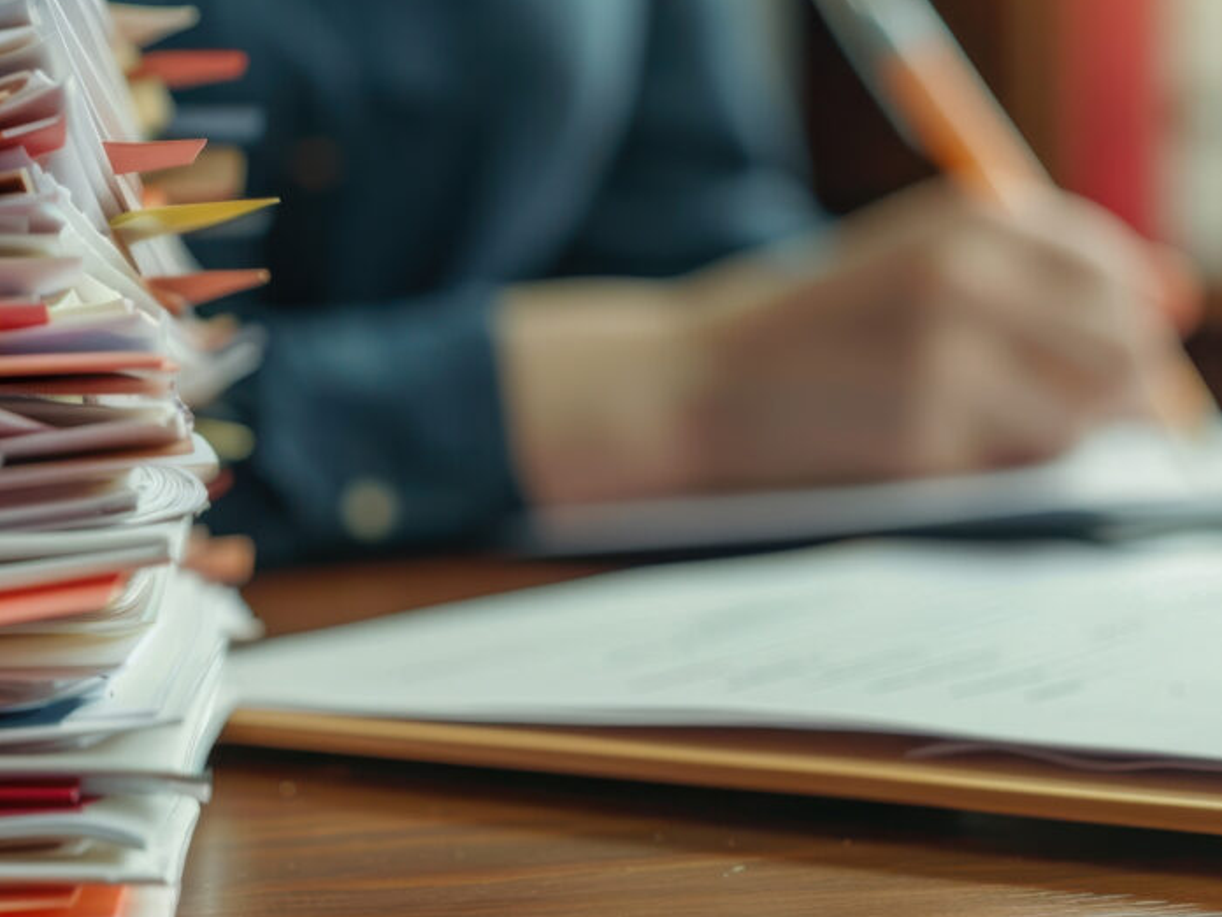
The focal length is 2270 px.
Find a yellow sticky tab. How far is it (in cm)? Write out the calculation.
Position in the image: (185, 216)
Edge pixels: (115, 229), (280, 202)
Span in pixels = √((280 − 115)² + (229 − 202)²) = 167 px
Physical span ≈ 2.1 cm
Distance = focal length × physical span / span in pixels = 2270 × 2.1 / 167 = 28.5 cm
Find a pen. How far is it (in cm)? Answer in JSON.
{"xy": [957, 109], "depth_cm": 57.7}
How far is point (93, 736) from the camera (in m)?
0.278
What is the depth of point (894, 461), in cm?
55.9
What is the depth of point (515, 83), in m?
0.634
